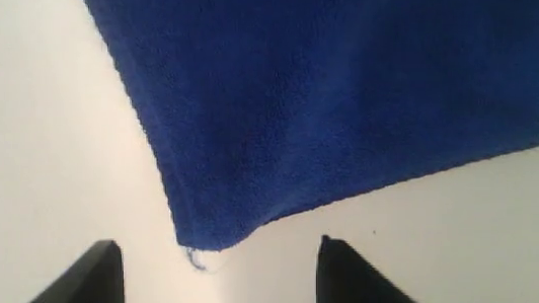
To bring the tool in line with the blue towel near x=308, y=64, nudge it right.
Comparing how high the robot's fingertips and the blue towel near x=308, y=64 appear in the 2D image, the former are lower.
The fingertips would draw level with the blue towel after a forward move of 55 mm.
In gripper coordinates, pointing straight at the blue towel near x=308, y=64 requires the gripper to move up.
